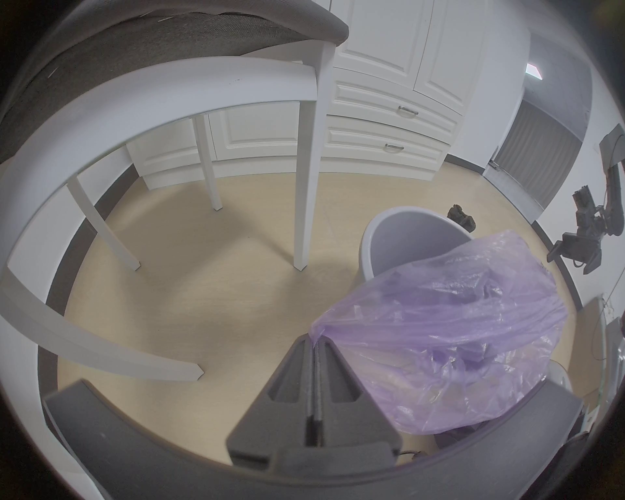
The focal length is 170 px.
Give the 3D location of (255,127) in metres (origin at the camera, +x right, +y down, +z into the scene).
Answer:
(-0.212, -0.462, 0.531)

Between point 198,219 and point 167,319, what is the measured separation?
1.095 ft

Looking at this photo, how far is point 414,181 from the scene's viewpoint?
853 mm

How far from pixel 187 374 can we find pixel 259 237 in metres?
0.372

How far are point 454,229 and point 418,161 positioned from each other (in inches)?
31.46

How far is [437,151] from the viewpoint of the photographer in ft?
2.360

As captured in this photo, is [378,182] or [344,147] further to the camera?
[378,182]

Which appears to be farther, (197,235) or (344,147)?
(344,147)

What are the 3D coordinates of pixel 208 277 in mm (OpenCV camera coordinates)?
(-258, 67, 378)

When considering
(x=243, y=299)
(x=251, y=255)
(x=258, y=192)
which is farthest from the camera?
(x=258, y=192)

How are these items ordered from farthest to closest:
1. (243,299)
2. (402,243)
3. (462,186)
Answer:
(462,186) → (243,299) → (402,243)

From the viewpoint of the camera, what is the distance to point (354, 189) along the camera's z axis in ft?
2.280

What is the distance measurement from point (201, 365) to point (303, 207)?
0.361 metres

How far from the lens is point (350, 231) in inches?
20.81

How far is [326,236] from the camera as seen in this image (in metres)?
0.503

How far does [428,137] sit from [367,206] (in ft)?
1.816

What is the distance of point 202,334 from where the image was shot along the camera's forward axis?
29.4cm

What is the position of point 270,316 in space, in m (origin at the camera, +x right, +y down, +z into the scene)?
(-0.088, 0.141, 0.340)

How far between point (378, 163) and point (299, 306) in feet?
2.563

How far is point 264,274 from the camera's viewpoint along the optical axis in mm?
402

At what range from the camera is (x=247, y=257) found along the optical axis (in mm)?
427

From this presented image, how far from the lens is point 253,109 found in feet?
1.560
